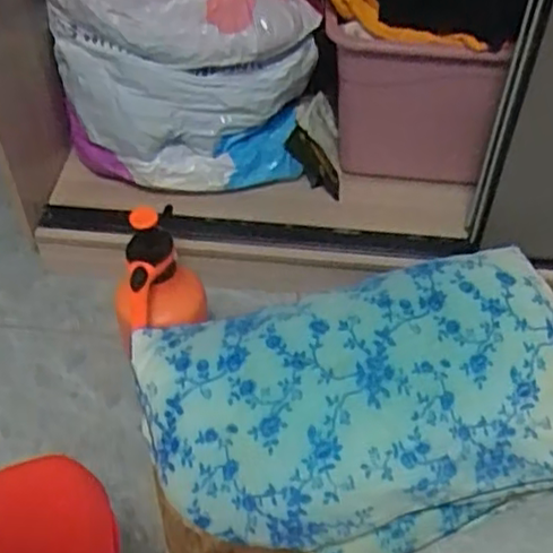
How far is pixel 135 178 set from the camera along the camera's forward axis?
5.156ft

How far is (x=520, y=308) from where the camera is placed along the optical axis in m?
1.130

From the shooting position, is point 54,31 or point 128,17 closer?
point 128,17

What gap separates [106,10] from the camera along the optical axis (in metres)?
1.463

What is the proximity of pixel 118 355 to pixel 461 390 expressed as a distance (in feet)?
2.300

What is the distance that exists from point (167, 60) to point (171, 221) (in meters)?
0.306

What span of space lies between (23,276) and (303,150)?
0.653 metres

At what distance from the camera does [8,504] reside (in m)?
0.689

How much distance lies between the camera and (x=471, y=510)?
113.6 centimetres

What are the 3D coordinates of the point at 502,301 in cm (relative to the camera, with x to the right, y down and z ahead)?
(33.6, 3.7, 112.7)

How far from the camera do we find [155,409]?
1.080 meters

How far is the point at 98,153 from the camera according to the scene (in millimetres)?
1587

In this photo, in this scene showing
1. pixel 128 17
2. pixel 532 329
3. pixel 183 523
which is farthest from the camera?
pixel 128 17

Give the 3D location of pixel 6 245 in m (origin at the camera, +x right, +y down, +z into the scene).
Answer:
(-0.571, -0.064, 1.591)

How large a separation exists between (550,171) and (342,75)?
44.4 centimetres

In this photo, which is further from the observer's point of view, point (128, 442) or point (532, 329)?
point (128, 442)

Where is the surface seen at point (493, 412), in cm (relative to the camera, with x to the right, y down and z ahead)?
(30.1, 18.8, 104.7)

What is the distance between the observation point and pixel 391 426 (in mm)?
1014

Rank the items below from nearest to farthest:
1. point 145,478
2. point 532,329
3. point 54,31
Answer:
point 532,329, point 145,478, point 54,31

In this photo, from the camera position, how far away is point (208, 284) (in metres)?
1.495

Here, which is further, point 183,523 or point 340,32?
point 340,32

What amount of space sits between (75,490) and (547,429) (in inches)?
26.87

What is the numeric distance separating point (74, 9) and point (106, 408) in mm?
798
